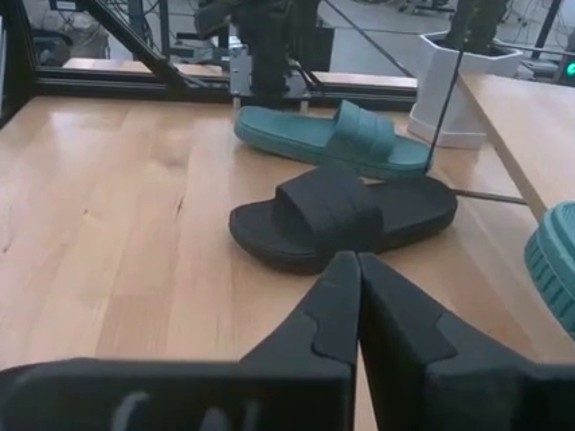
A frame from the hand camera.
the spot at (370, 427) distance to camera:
280 mm
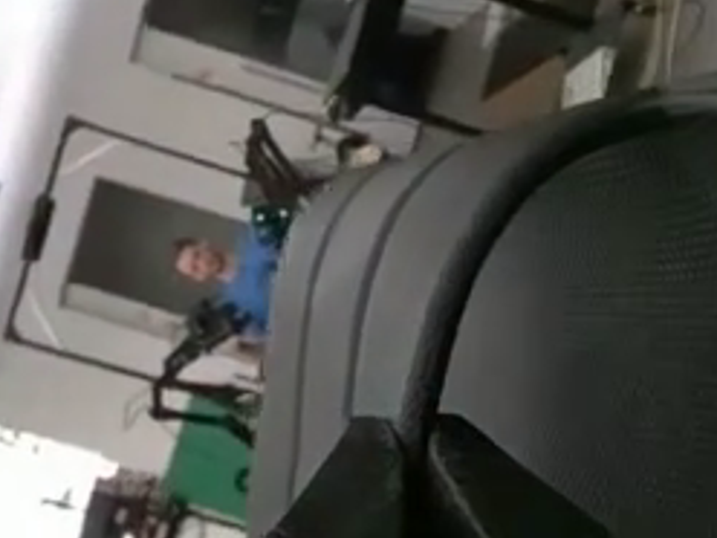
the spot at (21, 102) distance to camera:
4482 mm
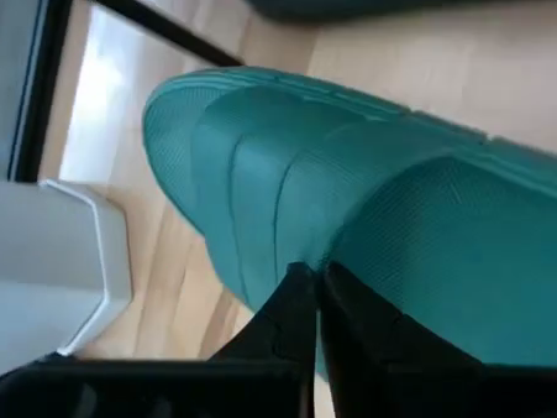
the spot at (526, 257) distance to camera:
130 mm
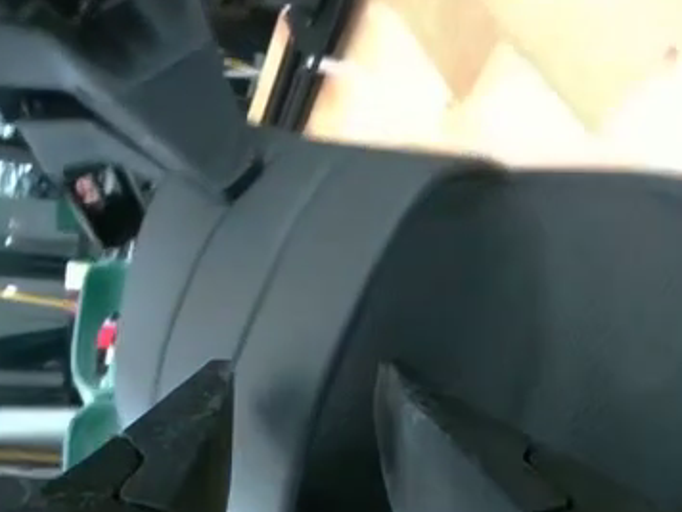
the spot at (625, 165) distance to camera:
287 mm
